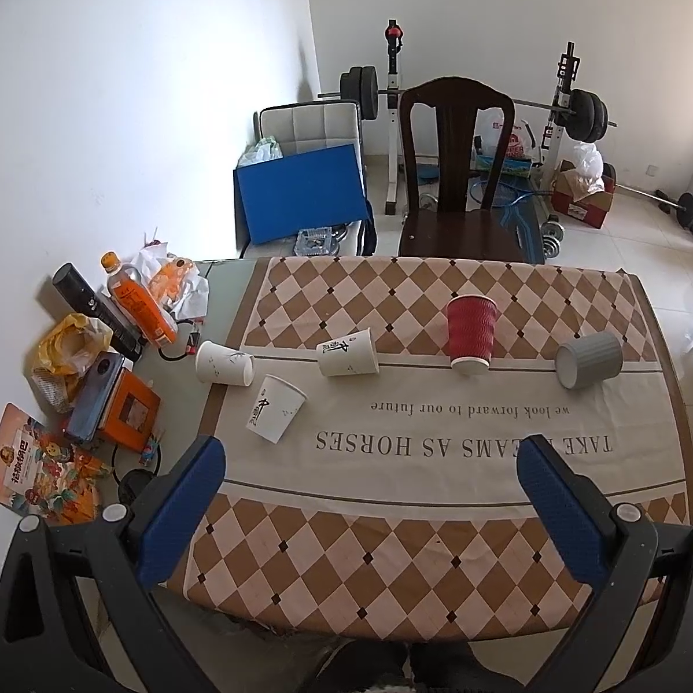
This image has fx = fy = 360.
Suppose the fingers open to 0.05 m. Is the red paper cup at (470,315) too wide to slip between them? yes
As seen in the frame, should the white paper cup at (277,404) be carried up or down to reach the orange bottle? up
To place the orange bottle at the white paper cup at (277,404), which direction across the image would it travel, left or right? right
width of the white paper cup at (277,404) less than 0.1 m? yes
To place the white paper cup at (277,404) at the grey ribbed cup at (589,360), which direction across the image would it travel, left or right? right
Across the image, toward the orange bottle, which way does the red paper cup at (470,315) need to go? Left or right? left
